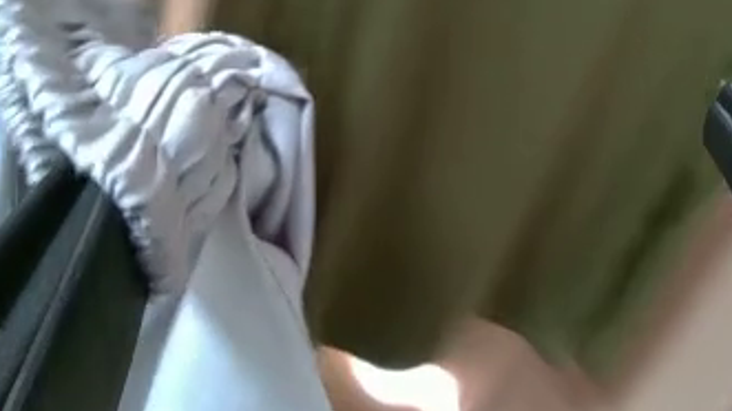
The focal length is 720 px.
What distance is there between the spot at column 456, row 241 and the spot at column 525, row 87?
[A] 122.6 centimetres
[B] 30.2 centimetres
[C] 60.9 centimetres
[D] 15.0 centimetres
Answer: D
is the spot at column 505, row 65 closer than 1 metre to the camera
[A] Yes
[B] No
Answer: A
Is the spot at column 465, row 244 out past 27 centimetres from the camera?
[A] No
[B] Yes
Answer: B
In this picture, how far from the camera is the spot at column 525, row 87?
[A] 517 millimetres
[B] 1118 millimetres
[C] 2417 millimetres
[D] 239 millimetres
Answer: A
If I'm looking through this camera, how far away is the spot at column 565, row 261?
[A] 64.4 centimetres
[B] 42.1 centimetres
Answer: A
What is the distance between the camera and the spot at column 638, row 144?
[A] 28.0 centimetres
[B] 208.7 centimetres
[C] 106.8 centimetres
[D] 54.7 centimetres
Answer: D
